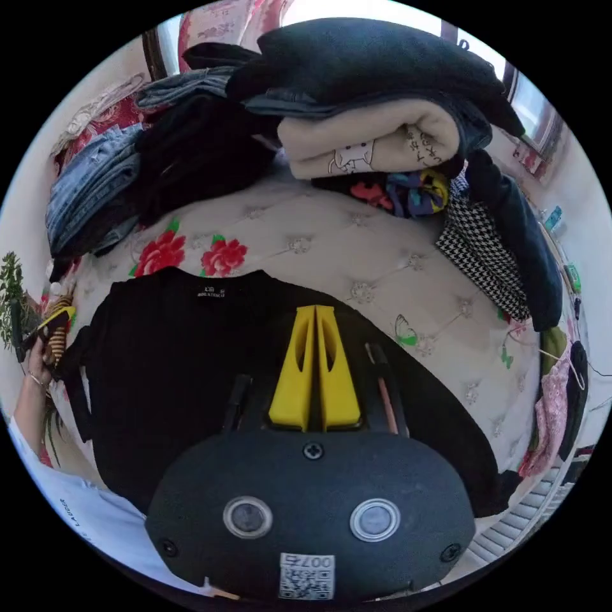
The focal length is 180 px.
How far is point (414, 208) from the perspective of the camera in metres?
0.301

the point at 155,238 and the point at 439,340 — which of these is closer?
the point at 439,340

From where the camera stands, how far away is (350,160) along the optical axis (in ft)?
0.835

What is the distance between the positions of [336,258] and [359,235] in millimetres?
77

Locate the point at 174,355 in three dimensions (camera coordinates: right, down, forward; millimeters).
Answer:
(-211, 70, 237)

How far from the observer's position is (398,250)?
0.314 metres

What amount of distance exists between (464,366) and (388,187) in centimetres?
38.3

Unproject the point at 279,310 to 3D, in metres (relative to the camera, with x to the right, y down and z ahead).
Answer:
(-0.039, -0.002, 0.254)

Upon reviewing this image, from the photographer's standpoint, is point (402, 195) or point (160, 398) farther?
point (402, 195)

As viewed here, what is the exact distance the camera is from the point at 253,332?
248 mm

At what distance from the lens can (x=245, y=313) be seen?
25.8 cm

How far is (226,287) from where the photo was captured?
279 mm

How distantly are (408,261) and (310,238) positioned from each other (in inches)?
7.68

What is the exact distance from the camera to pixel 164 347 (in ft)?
0.789

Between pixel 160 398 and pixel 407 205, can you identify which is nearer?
pixel 160 398

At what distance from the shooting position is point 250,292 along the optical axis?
0.269 metres

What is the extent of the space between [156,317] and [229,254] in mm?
182

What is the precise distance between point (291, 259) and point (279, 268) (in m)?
0.026

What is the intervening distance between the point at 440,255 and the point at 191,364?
51.2 centimetres

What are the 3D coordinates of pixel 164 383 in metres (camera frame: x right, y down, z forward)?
(-0.229, 0.115, 0.220)

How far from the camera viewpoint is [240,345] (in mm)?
242
